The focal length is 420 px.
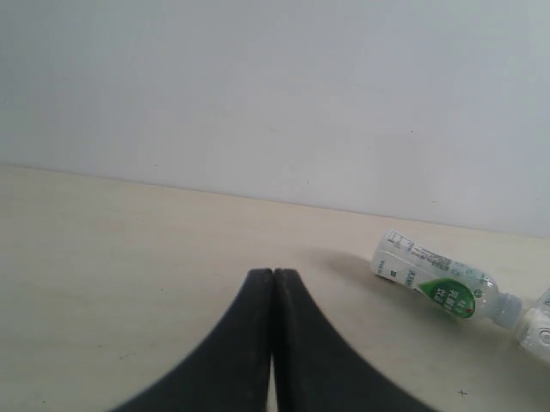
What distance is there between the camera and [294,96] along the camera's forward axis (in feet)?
2.151

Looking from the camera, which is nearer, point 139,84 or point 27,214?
point 27,214

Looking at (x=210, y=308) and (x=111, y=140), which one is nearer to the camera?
(x=210, y=308)

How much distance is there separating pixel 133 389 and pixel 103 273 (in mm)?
154

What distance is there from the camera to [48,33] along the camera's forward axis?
56.6 cm

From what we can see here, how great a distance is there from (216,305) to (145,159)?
0.304m

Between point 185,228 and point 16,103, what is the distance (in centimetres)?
29.6

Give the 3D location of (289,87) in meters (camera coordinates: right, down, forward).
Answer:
(0.024, -0.152, 0.648)

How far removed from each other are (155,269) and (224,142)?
25.6cm

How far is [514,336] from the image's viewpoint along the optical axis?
0.522m

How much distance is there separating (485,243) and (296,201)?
0.352 meters

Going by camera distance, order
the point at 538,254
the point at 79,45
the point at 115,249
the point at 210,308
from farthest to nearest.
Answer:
the point at 538,254 → the point at 79,45 → the point at 115,249 → the point at 210,308

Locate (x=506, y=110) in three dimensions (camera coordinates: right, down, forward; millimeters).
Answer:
(397, -131, 728)

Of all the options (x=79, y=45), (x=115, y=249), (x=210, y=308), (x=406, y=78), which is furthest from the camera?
(x=406, y=78)

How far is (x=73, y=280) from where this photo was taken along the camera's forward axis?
439mm

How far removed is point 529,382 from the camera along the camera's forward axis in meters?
0.453

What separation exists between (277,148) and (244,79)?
4.91 inches

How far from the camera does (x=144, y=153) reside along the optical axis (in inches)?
25.89

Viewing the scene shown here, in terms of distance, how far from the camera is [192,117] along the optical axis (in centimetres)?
64.4

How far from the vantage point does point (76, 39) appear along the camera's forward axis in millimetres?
573

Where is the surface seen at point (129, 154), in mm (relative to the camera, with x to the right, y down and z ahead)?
(-222, -50, 655)

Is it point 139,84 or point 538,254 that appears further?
point 538,254

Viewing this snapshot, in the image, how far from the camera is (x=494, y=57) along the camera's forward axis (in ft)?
2.238
